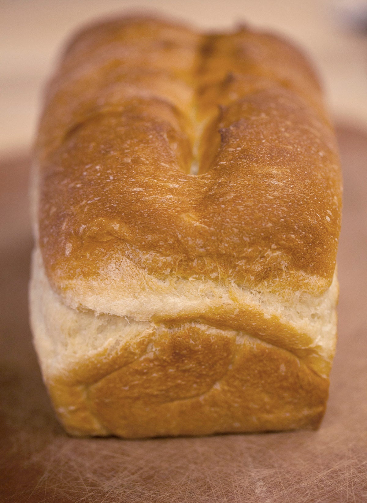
> Find the depth of the loaf of bread @ (184, 233).
1. 32.7 centimetres 2. 17.2 centimetres 3. 9.1 centimetres 4. 62.0 centimetres
1
> I want to know how far the surface at (247, 262) is from the camera.
1. 32.9 centimetres 2. 67.5 centimetres 3. 7.8 centimetres 4. 16.0 centimetres
1
> Next, the distance between the surface at (276, 242) and the loaf of bread @ (184, 233).
1. 1.5 centimetres 2. 2.3 centimetres 3. 1.0 centimetres 4. 3.4 centimetres
4
